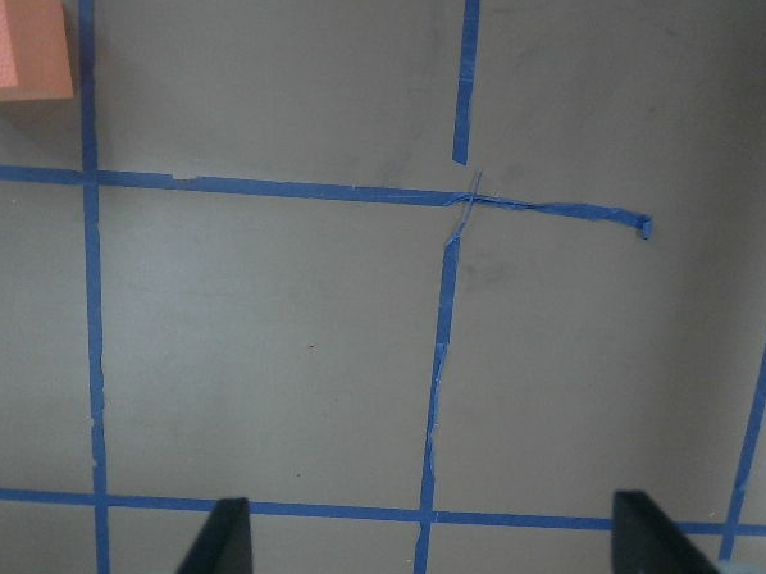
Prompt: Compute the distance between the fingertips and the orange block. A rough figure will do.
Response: 325 millimeters

